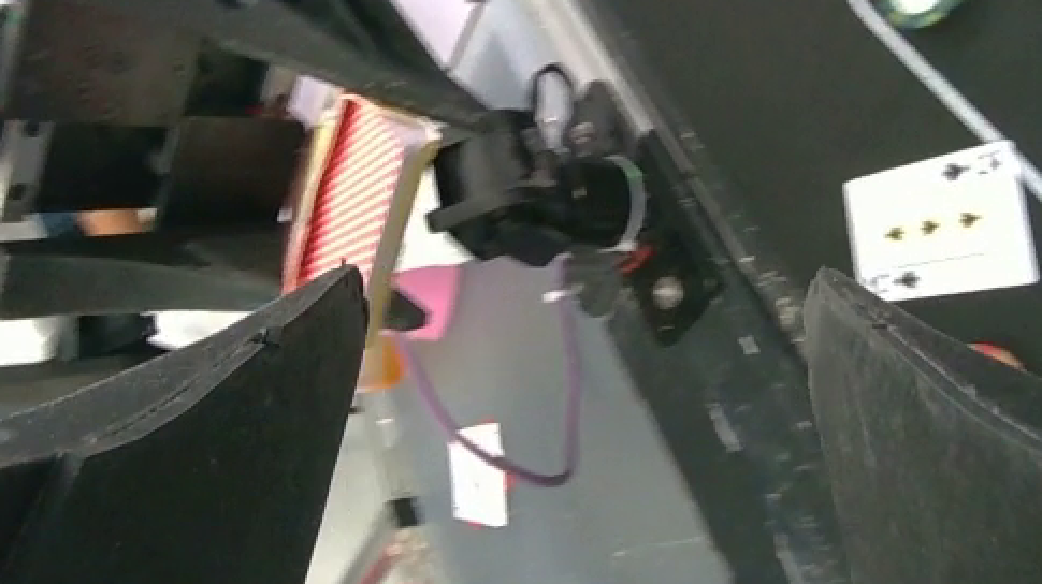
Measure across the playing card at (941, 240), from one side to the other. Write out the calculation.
True span ≈ 6.3 cm
Edge pixels: (929, 159), (949, 293)
Span in pixels = √((949 − 929)² + (293 − 159)²) = 135 px
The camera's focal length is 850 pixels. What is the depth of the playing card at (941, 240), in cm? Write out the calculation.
Depth = focal length × true span ÷ span in pixels = 850 × 6.3 ÷ 135 = 39.7 cm
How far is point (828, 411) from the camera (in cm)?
13.1
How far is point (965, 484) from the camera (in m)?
0.084
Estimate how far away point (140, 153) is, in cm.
26.6
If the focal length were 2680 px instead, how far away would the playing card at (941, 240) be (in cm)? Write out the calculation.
Depth = focal length × true span ÷ span in pixels = 2680 × 6.3 ÷ 135 = 125.1 cm
